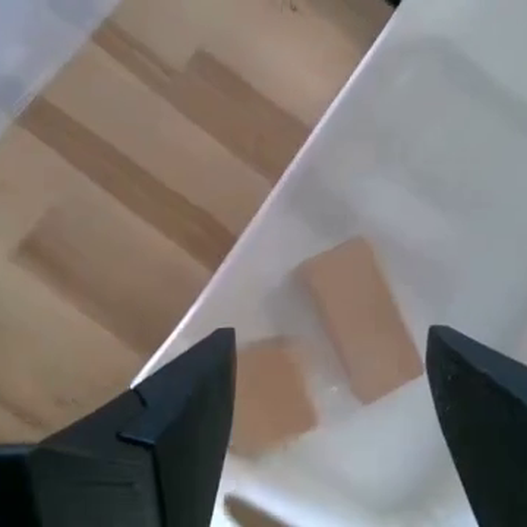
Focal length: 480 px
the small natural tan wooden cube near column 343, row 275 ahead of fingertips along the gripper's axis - 0.08 m
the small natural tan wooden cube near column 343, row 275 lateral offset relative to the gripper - 0.01 m right
